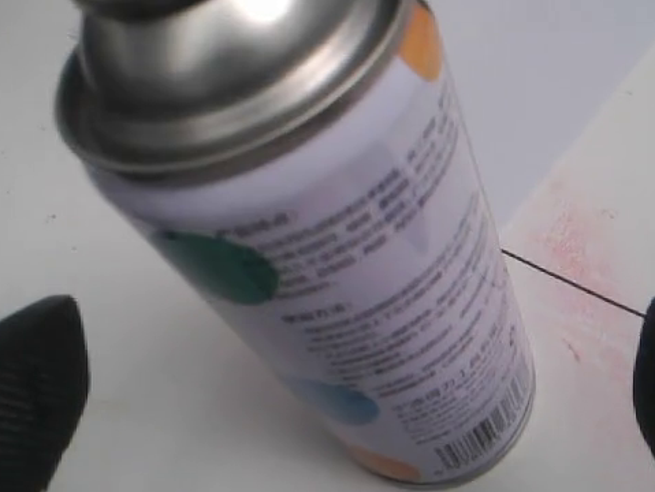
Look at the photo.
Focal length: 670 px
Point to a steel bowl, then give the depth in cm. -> steel bowl not visible
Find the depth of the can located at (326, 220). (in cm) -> approx. 9.5 cm
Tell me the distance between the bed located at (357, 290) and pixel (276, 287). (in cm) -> no bed visible
